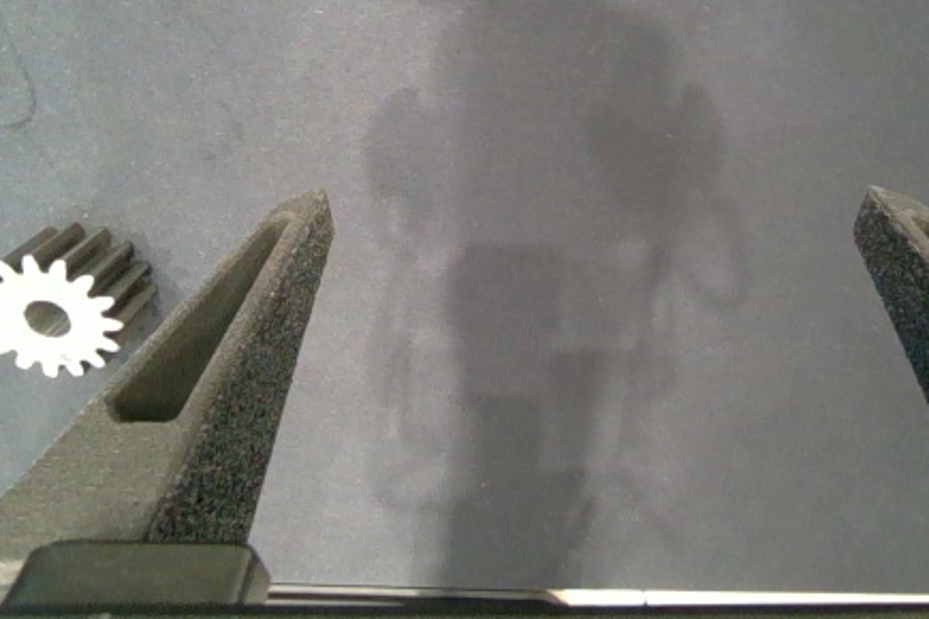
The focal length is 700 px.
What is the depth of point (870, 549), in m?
0.36
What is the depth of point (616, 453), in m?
0.32
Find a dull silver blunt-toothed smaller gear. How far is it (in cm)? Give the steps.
Pixel: (67, 291)
Edge pixels: (4, 353), (129, 244)
Apparent size = √((129 - 4)² + (353 - 244)²) = 166 px
Physical size ≈ 5.8 cm
Distance from the camera = focal length · physical size / apparent size = 700 · 5.8 / 166 = 24.5 cm
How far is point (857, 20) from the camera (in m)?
0.25
